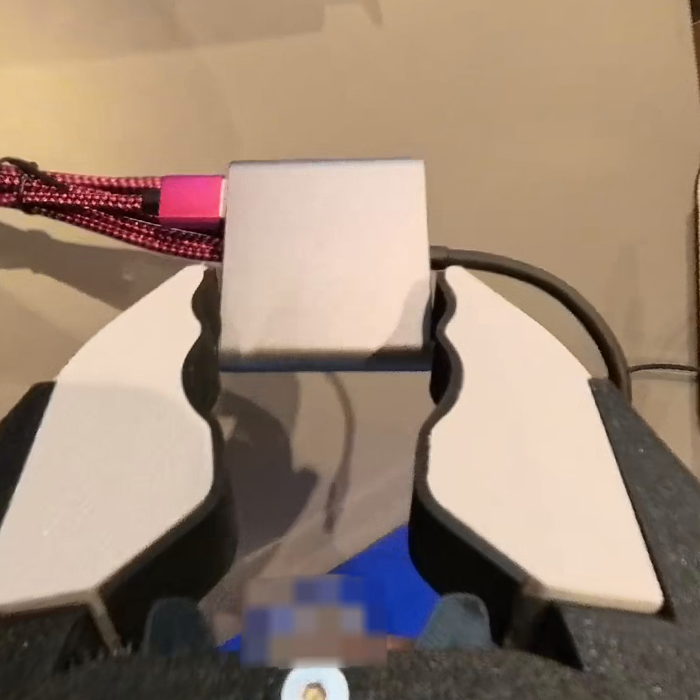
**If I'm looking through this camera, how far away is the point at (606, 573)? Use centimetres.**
6.7

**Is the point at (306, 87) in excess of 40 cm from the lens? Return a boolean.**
False

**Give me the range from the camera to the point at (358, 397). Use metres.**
0.285

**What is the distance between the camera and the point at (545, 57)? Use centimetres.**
32.8

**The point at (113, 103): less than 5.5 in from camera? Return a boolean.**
False

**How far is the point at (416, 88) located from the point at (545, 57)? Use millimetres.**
104

